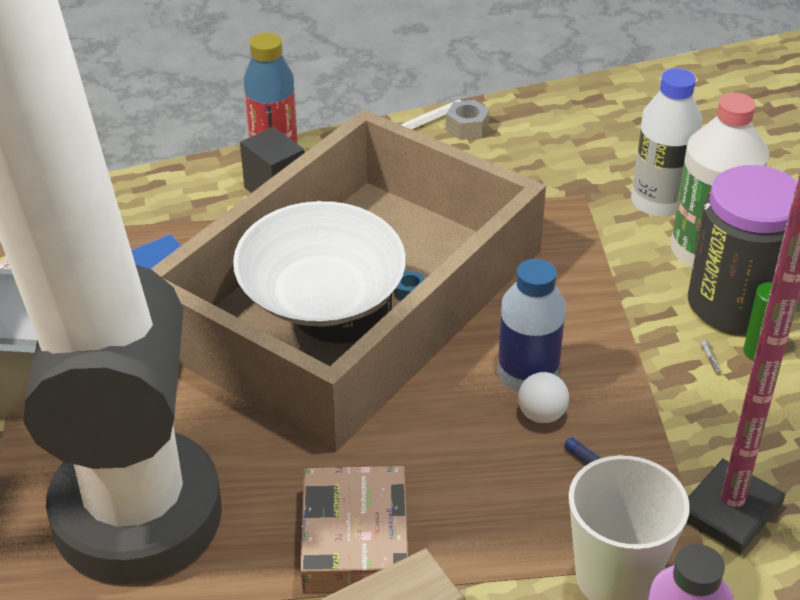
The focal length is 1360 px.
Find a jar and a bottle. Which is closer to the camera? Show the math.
Jar: pixel (738, 243), depth: about 108.8 cm
Bottle: pixel (665, 143), depth: about 122.1 cm
Comparison: 108.8 < 122.1
Answer: jar
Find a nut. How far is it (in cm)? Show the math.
Position in the image: (467, 119)
Edges: (446, 120), (488, 120)
Size in the image = 488 - 446 = 42 px
Actual size: about 4.2 cm
Depth = focal length * actual size / size in the image = 1360 * 4.2 / 42 = 136.0 cm
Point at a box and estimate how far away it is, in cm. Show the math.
Position in the image: (351, 525)
Edges: (302, 530), (406, 528)
Size in the image = sqrt((406 - 302)^2 + (530 - 528)^2) = 104 px
Actual size: about 7.4 cm
Depth = focal length * actual size / size in the image = 1360 * 7.4 / 104 = 96.8 cm
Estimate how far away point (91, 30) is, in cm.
273.5
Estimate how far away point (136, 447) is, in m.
0.88
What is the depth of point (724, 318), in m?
1.14
